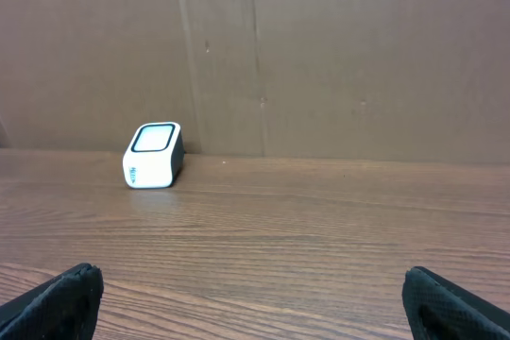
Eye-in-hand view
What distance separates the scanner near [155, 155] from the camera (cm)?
54.1
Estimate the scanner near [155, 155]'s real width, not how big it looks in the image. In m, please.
0.107
